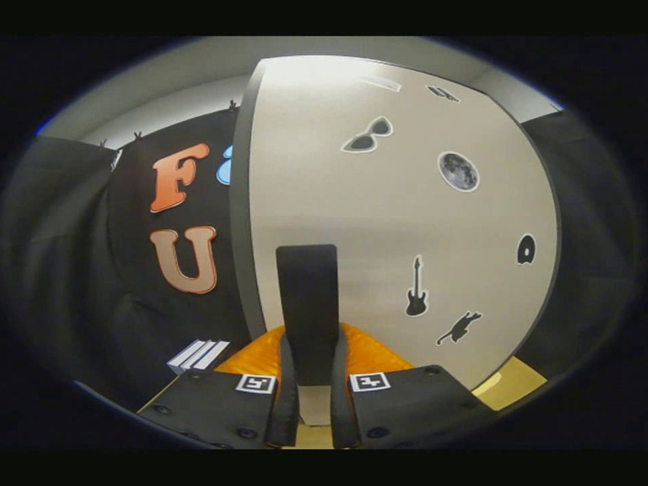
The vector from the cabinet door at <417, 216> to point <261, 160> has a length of 13.1 cm.
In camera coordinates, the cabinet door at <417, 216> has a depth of 15.8 cm.
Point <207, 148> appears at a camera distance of 77.9 cm.
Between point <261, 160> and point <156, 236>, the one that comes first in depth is point <261, 160>.
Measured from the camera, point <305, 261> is 10.9 cm away.
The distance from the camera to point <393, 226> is 15.9 cm.
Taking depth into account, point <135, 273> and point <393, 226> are 102.9 cm apart.
